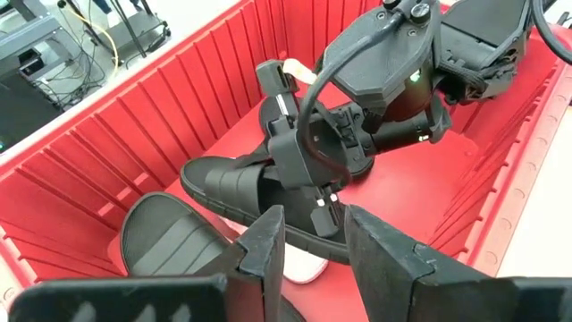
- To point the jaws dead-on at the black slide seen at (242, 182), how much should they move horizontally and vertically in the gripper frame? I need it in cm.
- left by 5.9cm; down by 6.7cm
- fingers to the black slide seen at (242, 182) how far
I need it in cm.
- 20.3cm
